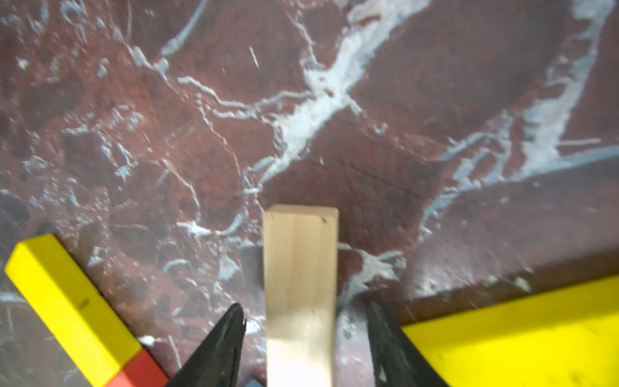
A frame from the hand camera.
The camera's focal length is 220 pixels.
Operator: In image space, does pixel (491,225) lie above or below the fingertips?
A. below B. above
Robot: B. above
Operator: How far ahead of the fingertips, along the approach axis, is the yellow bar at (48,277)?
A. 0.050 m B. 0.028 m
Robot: B. 0.028 m
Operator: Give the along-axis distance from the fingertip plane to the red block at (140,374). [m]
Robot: 0.006 m.
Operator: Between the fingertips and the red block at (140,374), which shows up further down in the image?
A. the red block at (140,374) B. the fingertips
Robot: A. the red block at (140,374)
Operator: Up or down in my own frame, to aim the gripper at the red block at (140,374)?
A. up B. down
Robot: B. down
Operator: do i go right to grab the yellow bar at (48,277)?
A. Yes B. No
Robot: B. No
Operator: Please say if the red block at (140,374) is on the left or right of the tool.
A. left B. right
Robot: A. left
